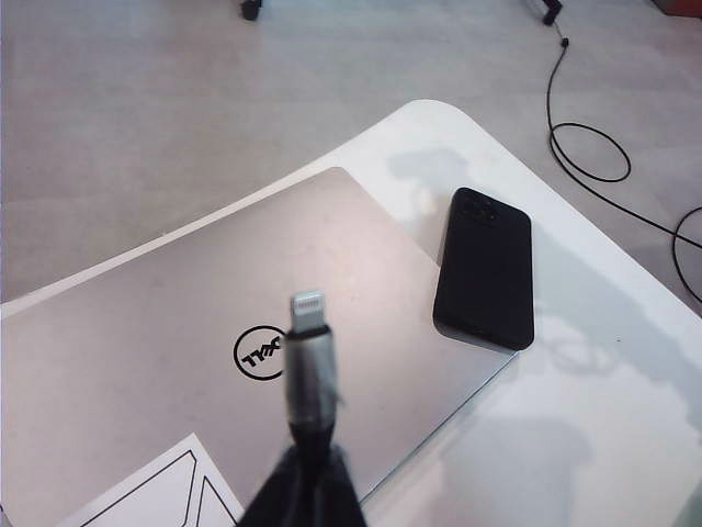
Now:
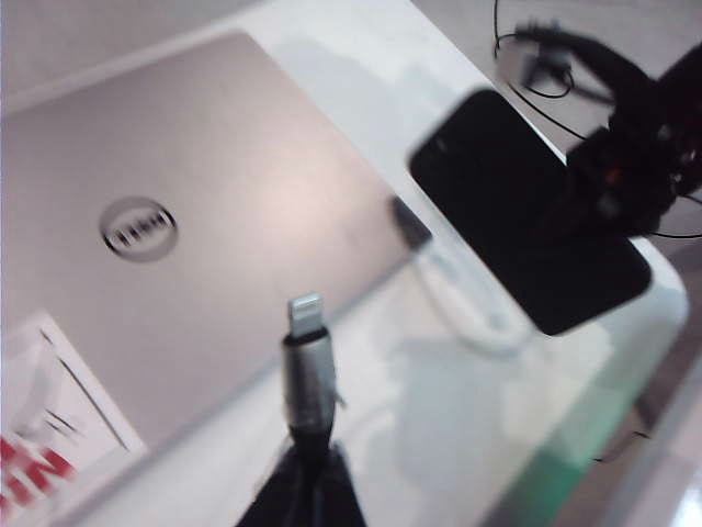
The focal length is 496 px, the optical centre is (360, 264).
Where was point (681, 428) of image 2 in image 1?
out of view
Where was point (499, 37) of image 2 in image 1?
[553, 127]
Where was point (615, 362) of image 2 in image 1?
out of view
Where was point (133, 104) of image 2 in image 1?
[254, 241]
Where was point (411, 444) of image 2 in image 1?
out of view
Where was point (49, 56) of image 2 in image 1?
[146, 168]
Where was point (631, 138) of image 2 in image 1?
moved
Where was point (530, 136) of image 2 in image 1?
moved
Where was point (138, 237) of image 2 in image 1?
[263, 359]
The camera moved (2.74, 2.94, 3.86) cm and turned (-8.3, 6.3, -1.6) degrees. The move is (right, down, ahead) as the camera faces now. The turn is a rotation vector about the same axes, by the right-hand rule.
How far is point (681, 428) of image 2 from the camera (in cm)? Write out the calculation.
In image 1: out of view, so can't triangulate
Depth ≈ 30.1 cm
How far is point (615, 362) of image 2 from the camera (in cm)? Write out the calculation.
In image 1: out of view, so can't triangulate
Depth ≈ 39.1 cm
